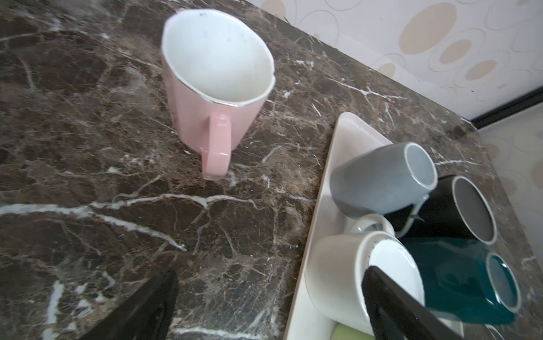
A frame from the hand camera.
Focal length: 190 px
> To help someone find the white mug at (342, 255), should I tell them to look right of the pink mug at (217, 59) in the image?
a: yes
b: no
a
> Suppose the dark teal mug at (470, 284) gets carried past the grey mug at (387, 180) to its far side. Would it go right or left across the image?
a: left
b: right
a
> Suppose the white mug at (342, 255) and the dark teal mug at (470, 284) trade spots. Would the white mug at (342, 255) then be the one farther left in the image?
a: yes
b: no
b
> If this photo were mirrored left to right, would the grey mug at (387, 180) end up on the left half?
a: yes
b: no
a
